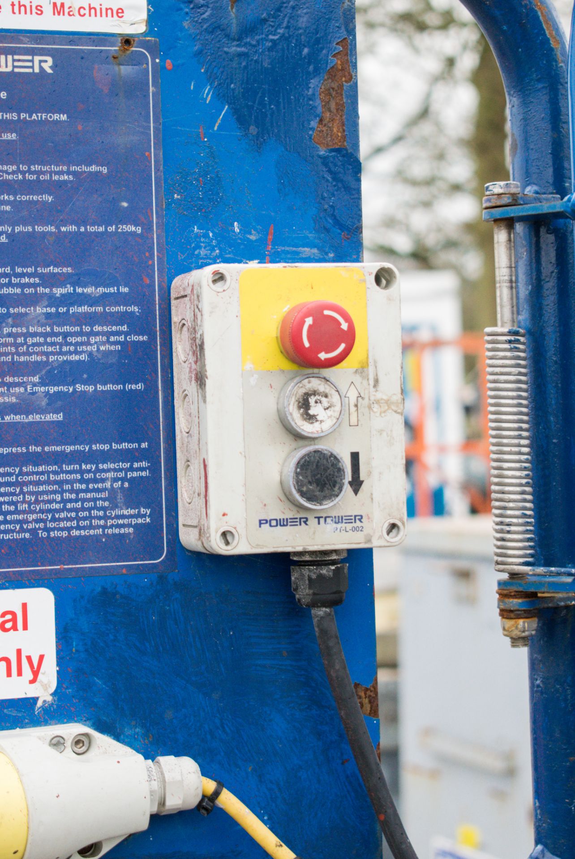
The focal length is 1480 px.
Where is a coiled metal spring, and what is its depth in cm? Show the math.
Position in the image: (509, 450)
Opposite edges: (505, 328), (514, 572)
Size in the image = sqrt((514 - 505)**2 + (572 - 328)**2) = 244 px
Real size ~ 13.4 cm
Distance = focal length * real size / size in the image = 1480 * 13.4 / 244 = 81.3 cm
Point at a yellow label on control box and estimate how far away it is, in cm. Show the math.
Position in the image: (289, 293)
Opposite edges: (240, 321), (366, 295)
Size in the image = sqrt((366 - 240)**2 + (321 - 295)**2) = 129 px
Real size ~ 6.8 cm
Distance = focal length * real size / size in the image = 1480 * 6.8 / 129 = 78.0 cm
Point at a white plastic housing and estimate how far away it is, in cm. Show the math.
Position in the image: (254, 397)
Opposite edges: (276, 265), (289, 549)
Size in the image = sqrt((289 - 276)**2 + (549 - 265)**2) = 284 px
Real size ~ 14.9 cm
Distance = focal length * real size / size in the image = 1480 * 14.9 / 284 = 77.6 cm
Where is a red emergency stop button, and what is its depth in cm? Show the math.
Position in the image: (316, 334)
Opposite edges: (278, 336), (354, 332)
Size in the image = sqrt((354 - 278)**2 + (336 - 332)**2) = 76 px
Real size ~ 3.9 cm
Distance = focal length * real size / size in the image = 1480 * 3.9 / 76 = 75.9 cm
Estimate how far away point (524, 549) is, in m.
0.81
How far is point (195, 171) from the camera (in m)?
0.82
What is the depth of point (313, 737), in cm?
83.3
